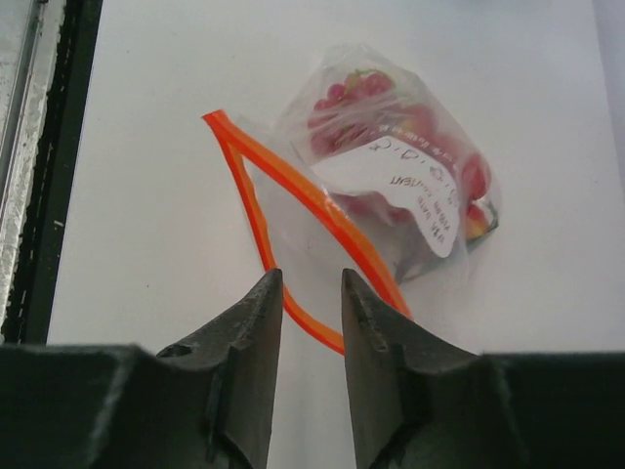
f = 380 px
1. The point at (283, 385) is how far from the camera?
0.292 meters.
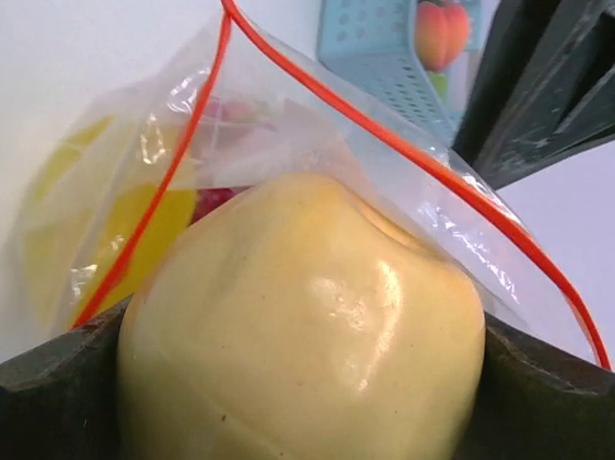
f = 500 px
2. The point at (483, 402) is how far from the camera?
0.103 meters.
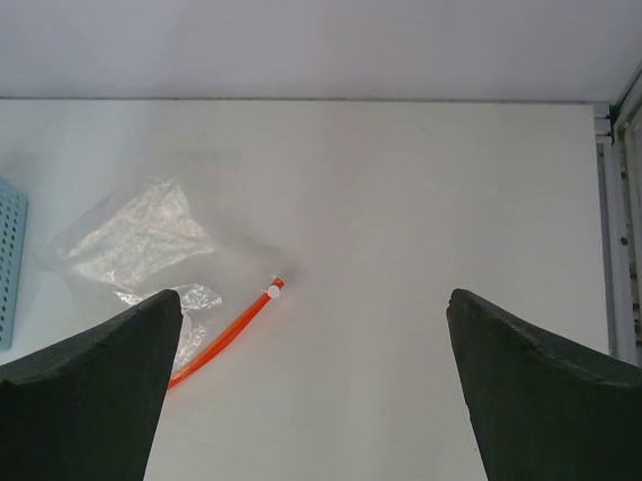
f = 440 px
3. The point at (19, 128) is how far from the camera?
0.833 meters.
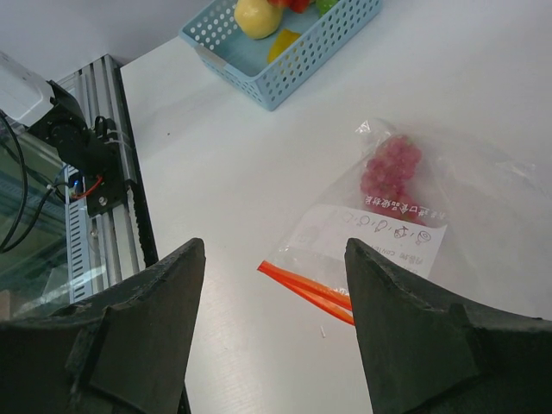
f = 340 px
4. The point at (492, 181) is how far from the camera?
0.401 meters.
